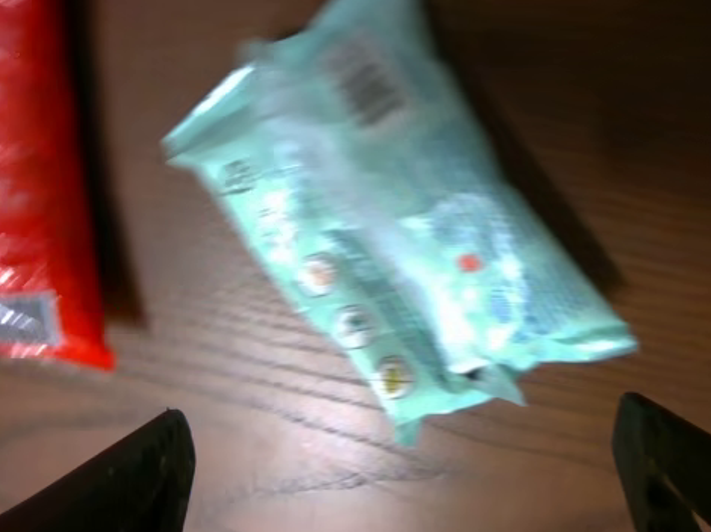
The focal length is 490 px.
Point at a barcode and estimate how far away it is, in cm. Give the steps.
Pixel: (375, 100)
Endpoints: (339, 44), (389, 120)
Apparent size = sqrt((389 - 339)^2 + (120 - 44)^2) = 91 px
Real size ≈ 2.4 cm
Distance = focal length * real size / apparent size = 490 * 2.4 / 91 = 12.9 cm
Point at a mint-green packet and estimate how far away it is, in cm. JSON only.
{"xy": [332, 145], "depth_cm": 13.2}
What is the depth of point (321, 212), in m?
0.138
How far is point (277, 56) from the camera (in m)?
0.134
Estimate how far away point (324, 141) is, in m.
0.132
